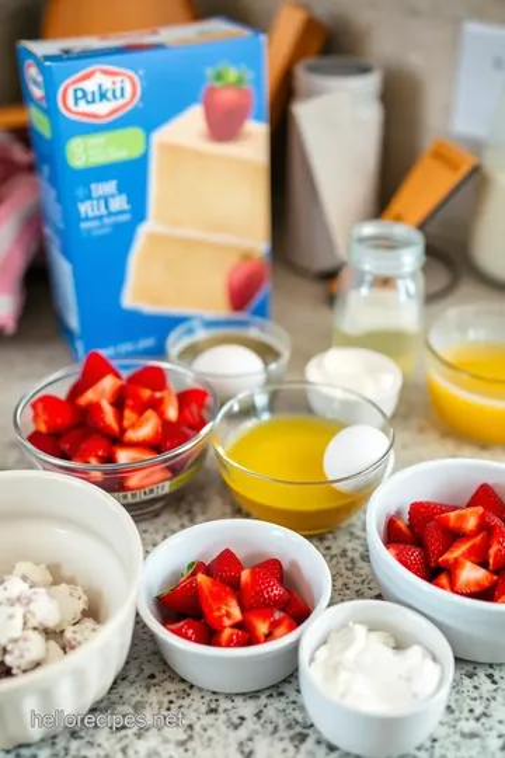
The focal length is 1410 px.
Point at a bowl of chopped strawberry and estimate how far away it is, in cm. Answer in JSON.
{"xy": [119, 427], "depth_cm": 73.6}
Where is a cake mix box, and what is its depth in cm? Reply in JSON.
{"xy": [150, 178], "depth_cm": 81.5}
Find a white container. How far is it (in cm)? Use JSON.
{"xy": [333, 159], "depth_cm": 92.8}
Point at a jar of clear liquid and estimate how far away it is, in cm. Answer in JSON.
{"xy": [383, 291], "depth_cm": 85.1}
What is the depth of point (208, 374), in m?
0.810
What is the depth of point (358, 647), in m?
0.630
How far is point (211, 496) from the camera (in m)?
0.765
